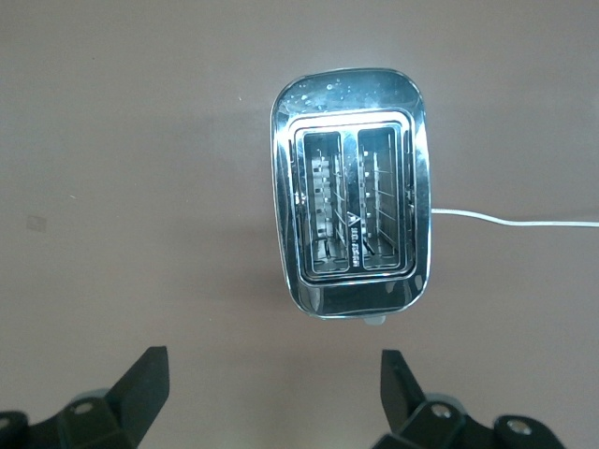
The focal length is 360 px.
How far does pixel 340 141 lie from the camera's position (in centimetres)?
35.5

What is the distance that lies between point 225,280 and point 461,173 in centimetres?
39.2

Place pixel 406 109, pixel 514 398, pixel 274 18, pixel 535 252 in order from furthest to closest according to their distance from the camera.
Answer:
pixel 514 398, pixel 535 252, pixel 274 18, pixel 406 109

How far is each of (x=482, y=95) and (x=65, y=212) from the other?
640 mm

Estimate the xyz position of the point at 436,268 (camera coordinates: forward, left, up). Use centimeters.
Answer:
(55.9, -20.8, -6.6)

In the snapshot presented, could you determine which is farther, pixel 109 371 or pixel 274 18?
pixel 109 371

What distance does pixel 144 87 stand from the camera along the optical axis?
1.692 ft

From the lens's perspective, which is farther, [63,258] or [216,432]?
[216,432]

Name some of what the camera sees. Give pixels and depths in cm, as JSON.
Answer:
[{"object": "toaster", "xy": [350, 193], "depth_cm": 36.6}]

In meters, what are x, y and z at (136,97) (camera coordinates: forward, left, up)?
(0.518, 0.239, 0.185)

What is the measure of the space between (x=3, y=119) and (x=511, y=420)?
0.682m

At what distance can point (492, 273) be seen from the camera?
56.0 cm

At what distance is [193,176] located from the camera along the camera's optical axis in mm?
536

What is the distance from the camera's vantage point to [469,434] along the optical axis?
10.1 centimetres

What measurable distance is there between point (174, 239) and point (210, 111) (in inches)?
7.81

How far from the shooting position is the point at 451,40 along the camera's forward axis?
50.5 cm

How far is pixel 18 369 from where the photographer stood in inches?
23.03

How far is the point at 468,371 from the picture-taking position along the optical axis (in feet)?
1.928
